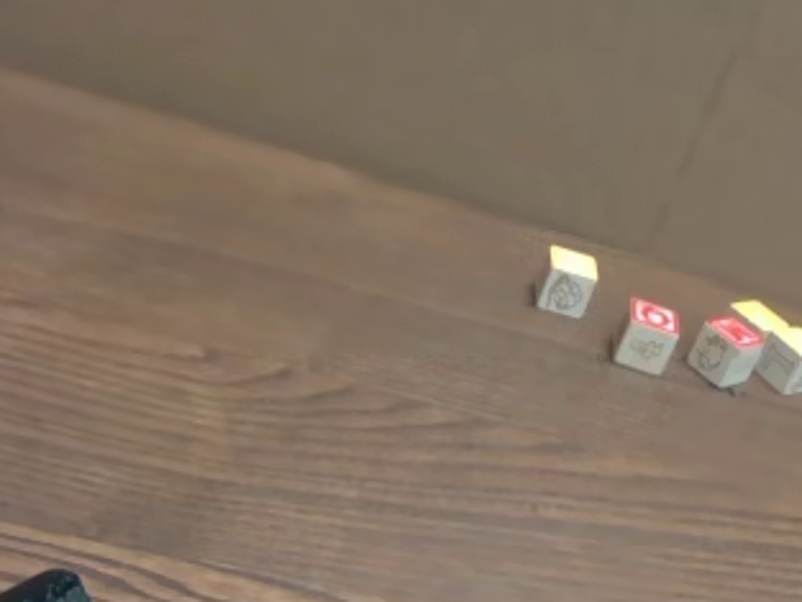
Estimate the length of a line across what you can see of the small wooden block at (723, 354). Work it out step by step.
Physical size ≈ 4.1 cm
Edge pixels: (708, 378), (745, 322)
Size in pixels = sqrt((745 - 708)^2 + (378 - 322)^2) = 67 px
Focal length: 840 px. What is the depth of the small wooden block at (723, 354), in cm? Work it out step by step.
Depth = focal length * physical size / size in pixels = 840 * 4.1 / 67 = 51.4 cm
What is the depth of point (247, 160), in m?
0.56
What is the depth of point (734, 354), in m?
0.49
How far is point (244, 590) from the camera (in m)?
0.28
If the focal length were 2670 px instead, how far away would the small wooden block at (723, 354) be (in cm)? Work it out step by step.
Depth = focal length * physical size / size in pixels = 2670 * 4.1 / 67 = 163.4 cm
